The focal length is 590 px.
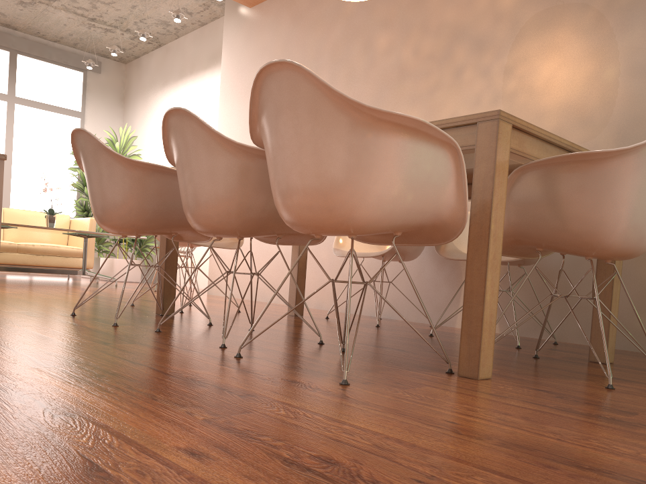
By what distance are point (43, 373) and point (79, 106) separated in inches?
341

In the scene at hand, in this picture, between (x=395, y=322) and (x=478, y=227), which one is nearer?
(x=478, y=227)

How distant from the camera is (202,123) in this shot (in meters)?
2.17

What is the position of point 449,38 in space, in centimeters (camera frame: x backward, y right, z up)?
(-412, 85, 136)

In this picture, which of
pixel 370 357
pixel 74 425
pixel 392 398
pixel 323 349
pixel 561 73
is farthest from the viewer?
pixel 561 73

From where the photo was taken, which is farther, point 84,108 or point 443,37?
point 84,108

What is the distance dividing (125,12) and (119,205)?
19.5ft

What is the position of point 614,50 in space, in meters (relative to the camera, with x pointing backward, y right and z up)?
(-3.30, 1.57, 1.03)

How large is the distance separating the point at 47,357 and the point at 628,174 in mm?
1808

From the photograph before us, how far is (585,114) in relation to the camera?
338cm

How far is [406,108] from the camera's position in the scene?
14.3 ft

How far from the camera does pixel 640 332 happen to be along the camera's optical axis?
303cm

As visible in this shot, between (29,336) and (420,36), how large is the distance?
3354mm

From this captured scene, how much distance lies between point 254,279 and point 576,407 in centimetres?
427

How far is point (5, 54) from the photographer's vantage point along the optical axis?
8495mm

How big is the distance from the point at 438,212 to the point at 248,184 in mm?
739

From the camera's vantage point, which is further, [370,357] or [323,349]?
[323,349]

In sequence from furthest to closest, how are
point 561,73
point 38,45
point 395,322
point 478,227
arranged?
point 38,45
point 395,322
point 561,73
point 478,227

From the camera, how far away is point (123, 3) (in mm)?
7463

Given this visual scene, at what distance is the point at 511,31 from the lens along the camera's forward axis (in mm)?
3781

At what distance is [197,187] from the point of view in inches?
88.8

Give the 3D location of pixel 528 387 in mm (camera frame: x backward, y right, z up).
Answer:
(-1695, 599, -423)

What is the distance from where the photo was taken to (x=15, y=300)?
3.55 meters
